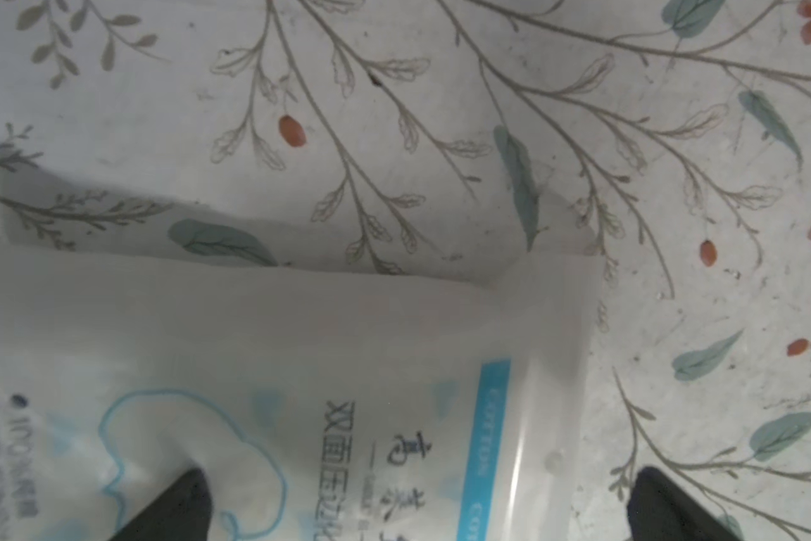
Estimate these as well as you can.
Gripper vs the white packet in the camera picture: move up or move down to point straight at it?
up
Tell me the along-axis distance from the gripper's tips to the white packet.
6 millimeters
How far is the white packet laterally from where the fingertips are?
left: 10 millimeters
